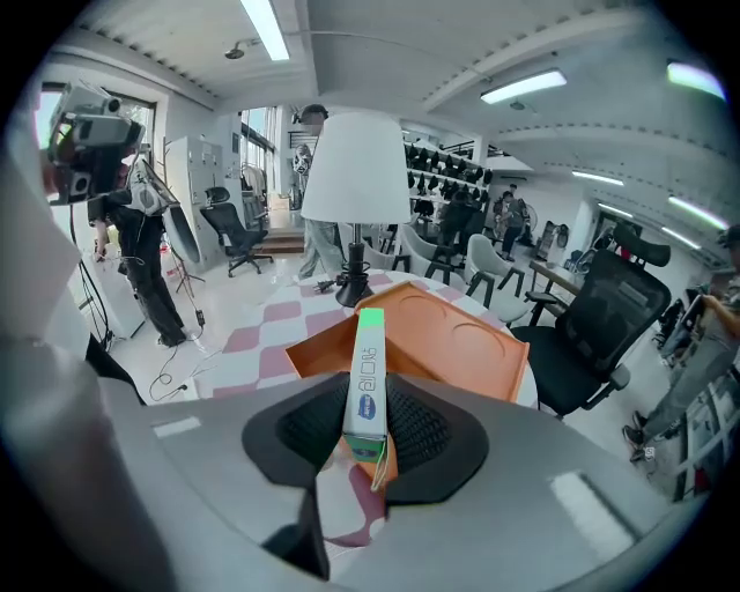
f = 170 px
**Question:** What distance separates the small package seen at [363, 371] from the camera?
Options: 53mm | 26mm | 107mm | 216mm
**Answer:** 107mm

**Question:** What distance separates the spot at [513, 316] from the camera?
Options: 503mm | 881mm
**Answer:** 881mm

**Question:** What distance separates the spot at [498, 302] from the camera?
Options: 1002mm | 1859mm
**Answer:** 1002mm

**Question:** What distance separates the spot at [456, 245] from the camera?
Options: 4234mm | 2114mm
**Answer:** 2114mm

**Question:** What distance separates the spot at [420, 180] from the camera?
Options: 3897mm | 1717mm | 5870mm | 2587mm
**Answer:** 2587mm

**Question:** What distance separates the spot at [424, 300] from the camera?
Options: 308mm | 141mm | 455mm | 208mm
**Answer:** 308mm

